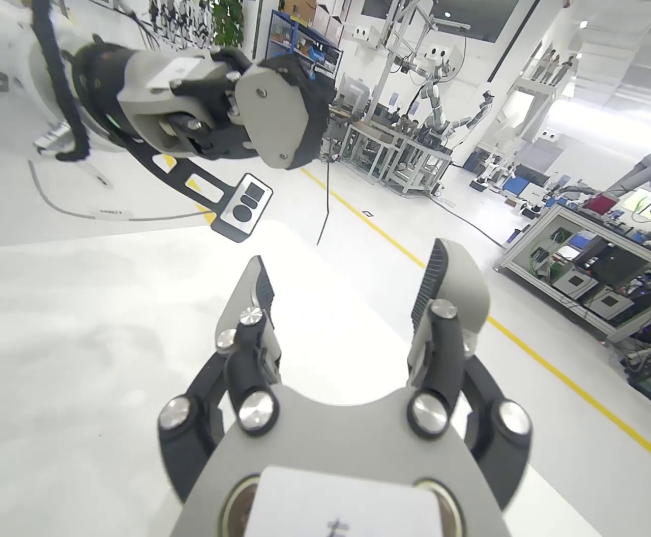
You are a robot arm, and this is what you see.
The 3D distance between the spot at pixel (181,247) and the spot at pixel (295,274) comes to 0.7ft.
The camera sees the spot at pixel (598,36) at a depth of 12.5ft.
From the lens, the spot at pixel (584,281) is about 7.4ft away.
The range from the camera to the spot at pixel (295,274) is 1.6ft.
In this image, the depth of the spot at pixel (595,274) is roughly 7.5ft.
